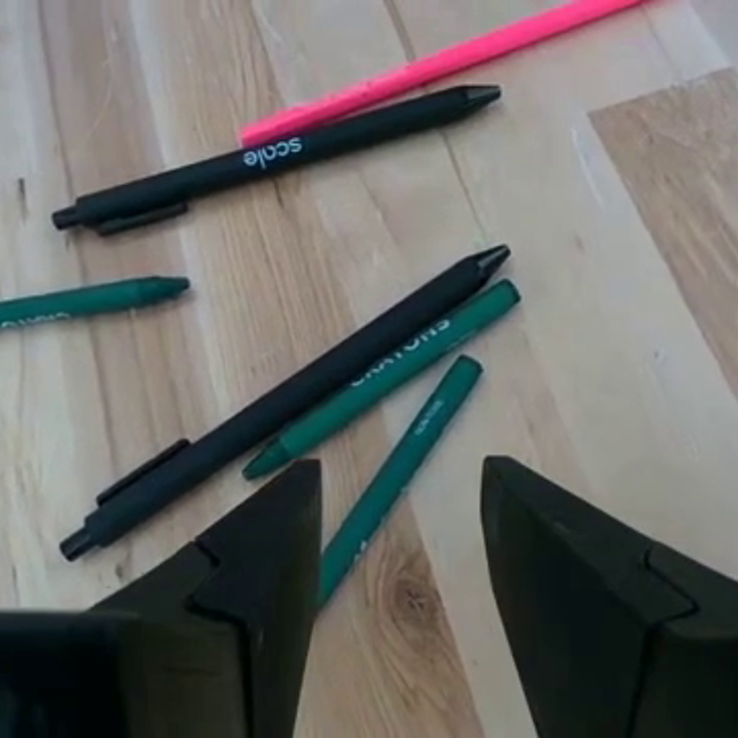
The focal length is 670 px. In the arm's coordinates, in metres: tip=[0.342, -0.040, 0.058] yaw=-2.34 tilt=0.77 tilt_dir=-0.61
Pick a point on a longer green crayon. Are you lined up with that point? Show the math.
Longer green crayon: at (374, 505)
Spot straight below the gripper: (423, 551)
Offset right in the picture ≈ -0.012 m
Offset up in the picture ≈ 0.011 m
Picture right, in the arm's axes = (cos(yaw), sin(yaw)) = (cos(-2.34), sin(-2.34)) = (-0.696, -0.718)
Picture up, in the arm's axes = (-sin(yaw), cos(yaw)) = (0.718, -0.696)
Move = offset right × picture right + offset up × picture up = -0.012 × (-0.696, -0.718) + 0.011 × (0.718, -0.696) = (0.016, 0.001) m
Goal = tip + move = (0.342, -0.040) + (0.016, 0.001) = (0.358, -0.039) m
Distance to move = √(0.016² + 0.001²) = 0.016 m
Lined up (within 0.02 m)? 0.016 < 0.02, so yes
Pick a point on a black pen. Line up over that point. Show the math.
Black pen: at (146, 201)
Spot straight below the gripper: (423, 551)
Offset right in the picture ≈ -0.082 m
Offset up in the picture ≈ 0.106 m
Picture right, in the arm's axes = (cos(yaw), sin(yaw)) = (cos(-2.34), sin(-2.34)) = (-0.696, -0.718)
Picture up, in the arm's axes = (-sin(yaw), cos(yaw)) = (0.718, -0.696)
Move = offset right × picture right + offset up × picture up = -0.082 × (-0.696, -0.718) + 0.106 × (0.718, -0.696) = (0.133, -0.015) m
Goal = tip + move = (0.342, -0.040) + (0.133, -0.015) = (0.475, -0.055) m
Distance to move = √(0.133² + (-0.015)²) = 0.134 m
Lined up before the move (within 0.02 m)? 0.134 ≥ 0.02, so no
